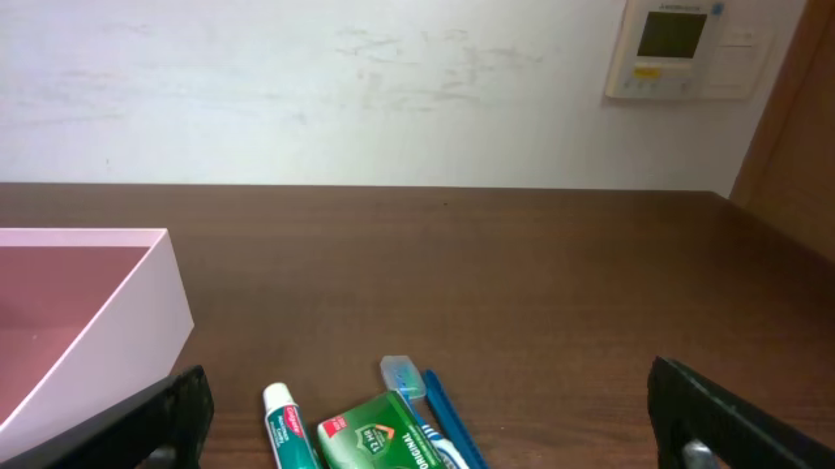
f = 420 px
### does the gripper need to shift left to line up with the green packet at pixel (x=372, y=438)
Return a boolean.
true

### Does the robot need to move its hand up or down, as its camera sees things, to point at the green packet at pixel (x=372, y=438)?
In the picture, down.

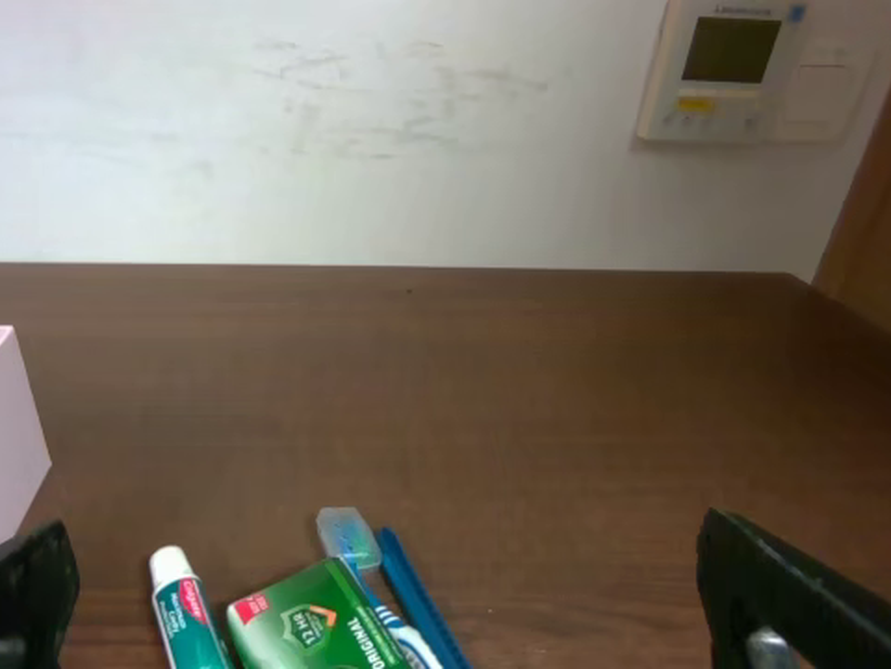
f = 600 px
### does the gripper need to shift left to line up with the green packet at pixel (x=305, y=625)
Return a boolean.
true

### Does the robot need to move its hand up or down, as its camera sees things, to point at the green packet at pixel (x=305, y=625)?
In the picture, down.

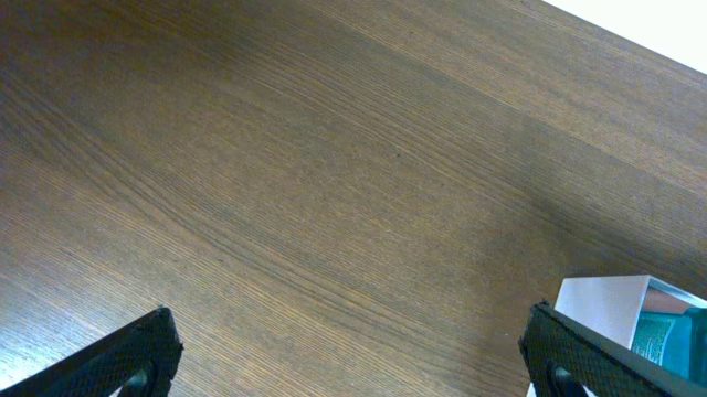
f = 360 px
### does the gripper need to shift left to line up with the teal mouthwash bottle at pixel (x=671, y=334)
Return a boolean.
false

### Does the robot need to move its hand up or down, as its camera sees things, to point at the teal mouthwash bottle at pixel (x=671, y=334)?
In the picture, down.

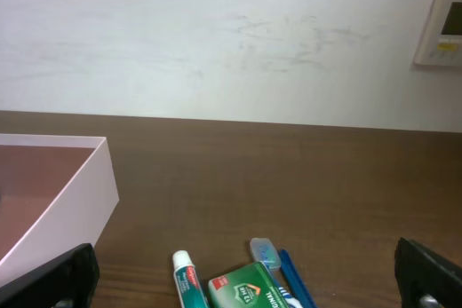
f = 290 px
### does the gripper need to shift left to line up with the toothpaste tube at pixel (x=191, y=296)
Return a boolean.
true

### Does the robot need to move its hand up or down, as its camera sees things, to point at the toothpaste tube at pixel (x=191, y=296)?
In the picture, down.

